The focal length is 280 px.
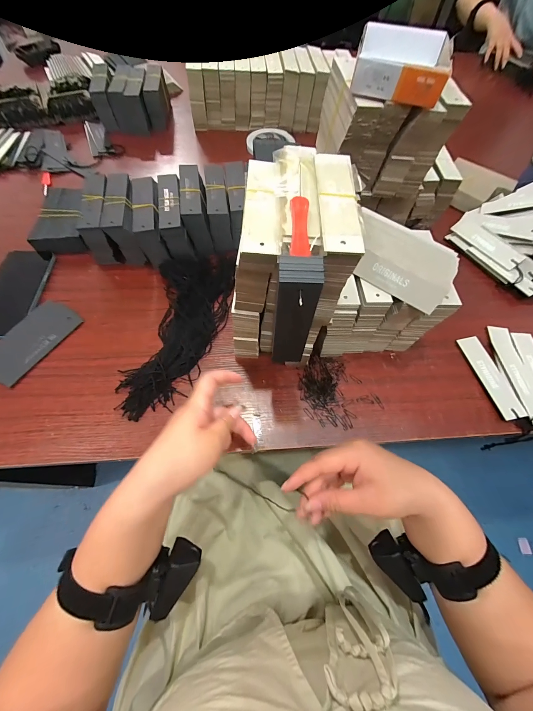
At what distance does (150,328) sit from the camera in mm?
430

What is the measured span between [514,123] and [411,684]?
143.1cm

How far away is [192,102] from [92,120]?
0.243 meters

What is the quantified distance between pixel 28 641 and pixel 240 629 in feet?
0.594

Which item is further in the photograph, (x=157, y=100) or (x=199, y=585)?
(x=157, y=100)

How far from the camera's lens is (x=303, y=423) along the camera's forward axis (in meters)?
0.368

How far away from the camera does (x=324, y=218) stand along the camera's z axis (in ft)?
0.772

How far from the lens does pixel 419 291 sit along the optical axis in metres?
0.319

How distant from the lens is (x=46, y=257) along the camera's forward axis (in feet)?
1.550

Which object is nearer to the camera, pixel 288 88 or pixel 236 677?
pixel 236 677

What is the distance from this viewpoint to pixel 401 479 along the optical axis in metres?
0.261

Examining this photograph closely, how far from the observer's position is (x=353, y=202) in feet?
0.801

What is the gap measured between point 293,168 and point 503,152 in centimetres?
124.4

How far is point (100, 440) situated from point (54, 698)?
0.210 m

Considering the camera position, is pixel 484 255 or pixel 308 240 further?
pixel 484 255

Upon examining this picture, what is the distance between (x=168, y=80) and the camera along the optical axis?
0.713 metres

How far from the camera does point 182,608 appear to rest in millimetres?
358

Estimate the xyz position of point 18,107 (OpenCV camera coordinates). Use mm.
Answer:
(-531, -532, 607)

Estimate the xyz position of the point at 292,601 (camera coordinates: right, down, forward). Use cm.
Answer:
(3.1, 28.8, 33.1)

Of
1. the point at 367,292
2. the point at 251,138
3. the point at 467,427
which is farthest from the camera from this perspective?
the point at 251,138

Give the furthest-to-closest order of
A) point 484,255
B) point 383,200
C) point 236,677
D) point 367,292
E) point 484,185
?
point 484,185
point 484,255
point 383,200
point 367,292
point 236,677

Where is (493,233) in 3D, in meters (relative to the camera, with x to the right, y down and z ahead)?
(0.403, -0.217, 0.503)

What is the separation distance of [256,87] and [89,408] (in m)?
0.725
